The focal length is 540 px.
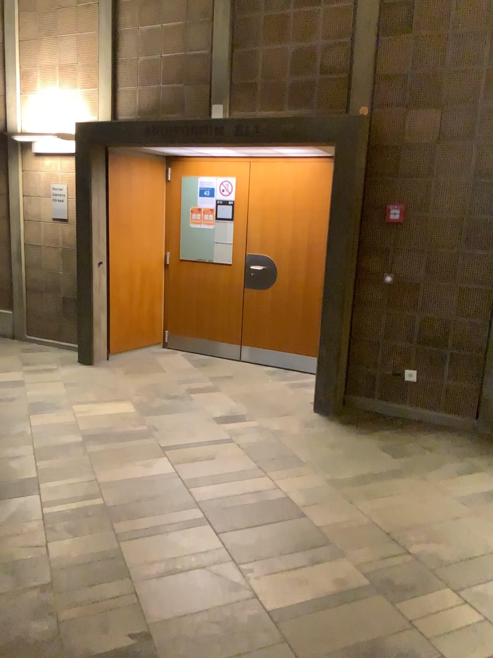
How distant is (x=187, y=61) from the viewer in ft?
15.5

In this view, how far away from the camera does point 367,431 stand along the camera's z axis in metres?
4.02

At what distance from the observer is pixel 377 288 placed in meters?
4.35

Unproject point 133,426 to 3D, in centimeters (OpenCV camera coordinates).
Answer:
(-79, 74, 384)

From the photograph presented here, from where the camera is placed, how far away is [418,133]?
402cm

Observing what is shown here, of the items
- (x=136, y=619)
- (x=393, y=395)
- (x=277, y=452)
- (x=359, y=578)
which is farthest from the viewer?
(x=393, y=395)

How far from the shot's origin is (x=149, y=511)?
2.76 m

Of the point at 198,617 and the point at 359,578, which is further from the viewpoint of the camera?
the point at 359,578

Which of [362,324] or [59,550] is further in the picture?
[362,324]

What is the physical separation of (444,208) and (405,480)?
202 cm

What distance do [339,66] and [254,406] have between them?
2.74m

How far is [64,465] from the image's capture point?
319cm

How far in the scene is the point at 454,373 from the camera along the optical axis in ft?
13.7

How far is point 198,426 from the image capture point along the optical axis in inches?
155

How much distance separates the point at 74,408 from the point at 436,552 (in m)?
2.70

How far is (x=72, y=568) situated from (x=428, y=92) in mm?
3774

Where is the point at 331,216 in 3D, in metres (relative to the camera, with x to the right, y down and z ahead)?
(0.64, -0.79, 4.09)

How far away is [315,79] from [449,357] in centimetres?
240

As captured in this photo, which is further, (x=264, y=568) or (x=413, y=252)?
(x=413, y=252)

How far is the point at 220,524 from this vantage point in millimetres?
2689

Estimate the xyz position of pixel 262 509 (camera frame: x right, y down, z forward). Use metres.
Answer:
(0.09, 0.98, 2.86)

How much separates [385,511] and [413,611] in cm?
76

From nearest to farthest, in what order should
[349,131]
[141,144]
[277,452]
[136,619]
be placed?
[136,619], [277,452], [349,131], [141,144]
